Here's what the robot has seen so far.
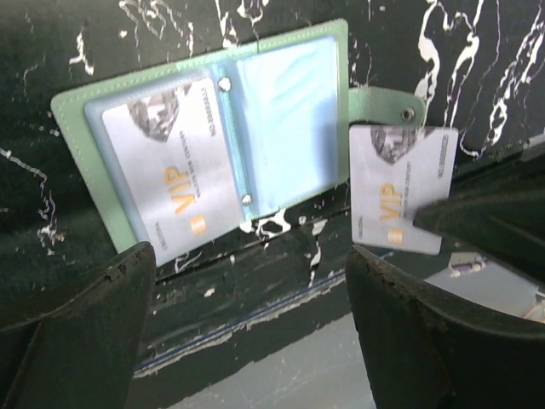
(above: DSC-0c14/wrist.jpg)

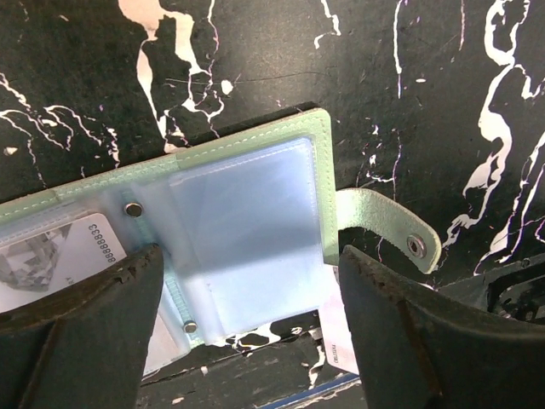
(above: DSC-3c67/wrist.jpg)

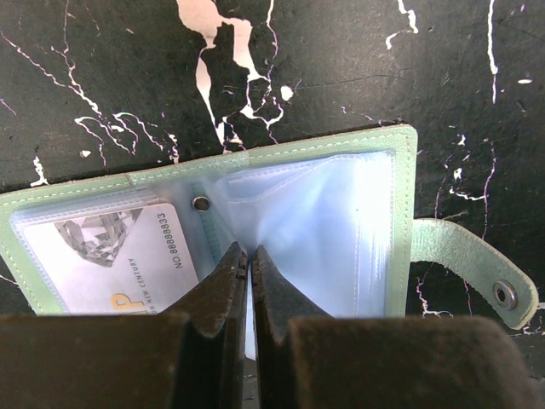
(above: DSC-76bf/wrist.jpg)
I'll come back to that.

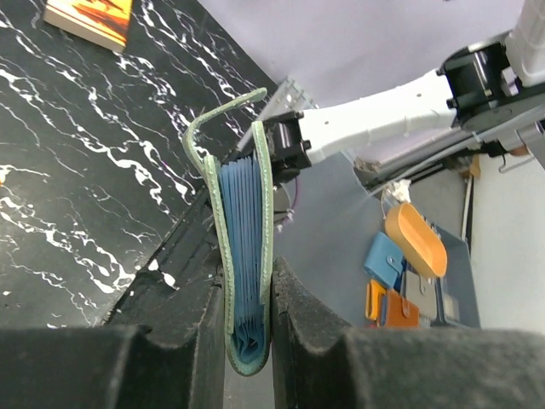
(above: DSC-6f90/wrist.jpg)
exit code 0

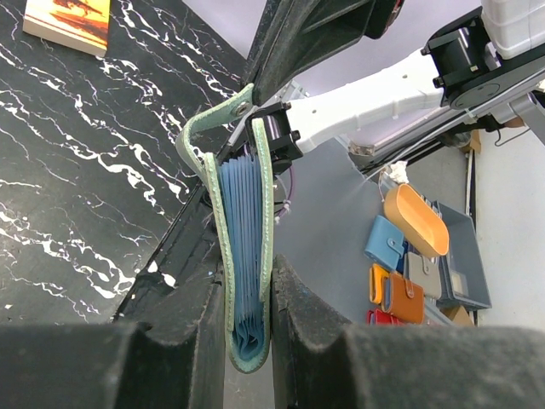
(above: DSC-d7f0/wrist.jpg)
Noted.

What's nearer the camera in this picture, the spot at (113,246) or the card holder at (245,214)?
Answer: The card holder at (245,214).
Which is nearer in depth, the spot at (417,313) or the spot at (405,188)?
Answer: The spot at (417,313).
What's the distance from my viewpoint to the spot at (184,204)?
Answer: 54.2 centimeters.
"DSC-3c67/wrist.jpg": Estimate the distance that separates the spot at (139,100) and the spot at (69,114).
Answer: 2.2 centimeters.
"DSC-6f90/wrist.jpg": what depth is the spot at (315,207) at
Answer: 72.3 centimeters.
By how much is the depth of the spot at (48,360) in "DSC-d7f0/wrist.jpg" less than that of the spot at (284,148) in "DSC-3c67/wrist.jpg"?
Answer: 11.1 centimeters.
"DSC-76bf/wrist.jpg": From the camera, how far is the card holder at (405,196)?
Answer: 14.0 centimeters.
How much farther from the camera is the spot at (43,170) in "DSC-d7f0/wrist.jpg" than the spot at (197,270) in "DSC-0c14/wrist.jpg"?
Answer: 19.7 centimeters.
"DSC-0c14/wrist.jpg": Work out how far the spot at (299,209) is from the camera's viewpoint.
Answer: 25.9 centimeters.
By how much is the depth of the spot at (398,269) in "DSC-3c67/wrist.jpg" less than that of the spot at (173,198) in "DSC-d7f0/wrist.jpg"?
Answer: 32.2 centimeters.
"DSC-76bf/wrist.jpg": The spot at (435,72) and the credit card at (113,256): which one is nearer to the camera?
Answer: The spot at (435,72).
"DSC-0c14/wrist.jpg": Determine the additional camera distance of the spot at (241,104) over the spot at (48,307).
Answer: 11.5 centimeters.
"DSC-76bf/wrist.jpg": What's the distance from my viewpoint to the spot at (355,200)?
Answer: 13.7 centimeters.
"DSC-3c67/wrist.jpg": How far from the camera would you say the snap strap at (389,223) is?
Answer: 16.9 centimeters.
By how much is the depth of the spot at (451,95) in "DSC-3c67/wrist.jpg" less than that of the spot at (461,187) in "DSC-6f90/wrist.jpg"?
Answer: 331.9 centimeters.
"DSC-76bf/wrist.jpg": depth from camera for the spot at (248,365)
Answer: 19.2 centimeters.
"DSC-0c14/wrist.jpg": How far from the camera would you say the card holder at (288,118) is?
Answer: 21.3 centimeters.
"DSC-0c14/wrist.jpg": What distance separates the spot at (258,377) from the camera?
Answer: 32.6 centimeters.
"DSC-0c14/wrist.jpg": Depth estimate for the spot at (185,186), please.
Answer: 19.4 centimeters.
